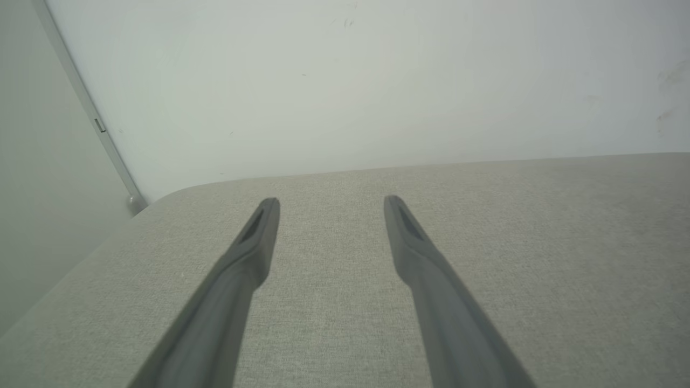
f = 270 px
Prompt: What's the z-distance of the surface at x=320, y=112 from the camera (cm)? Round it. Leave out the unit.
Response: 63

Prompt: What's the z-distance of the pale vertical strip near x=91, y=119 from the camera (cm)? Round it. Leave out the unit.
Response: 65

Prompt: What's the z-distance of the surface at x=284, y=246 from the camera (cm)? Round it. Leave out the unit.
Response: 31

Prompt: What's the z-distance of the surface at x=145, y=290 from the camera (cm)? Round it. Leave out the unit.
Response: 27

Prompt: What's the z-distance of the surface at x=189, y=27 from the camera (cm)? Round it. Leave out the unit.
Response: 56

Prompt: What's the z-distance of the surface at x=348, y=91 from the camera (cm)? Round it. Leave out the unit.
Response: 60

